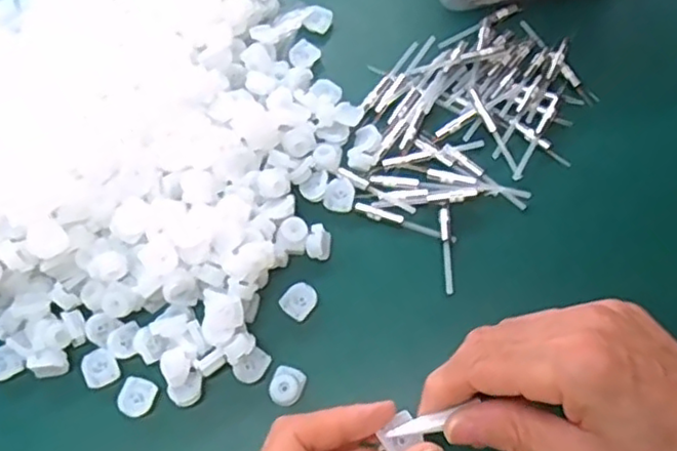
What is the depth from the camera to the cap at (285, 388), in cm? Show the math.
Edge pixels: (294, 367), (278, 405)
Actual size parallel to the image plane ≈ 2.1 cm
Size in the image = √((294 - 278)² + (405 - 367)²) = 41 px
Focal length ≈ 670 px
Depth = focal length × actual size / size in the image = 670 × 2.1 / 41 = 34.3 cm
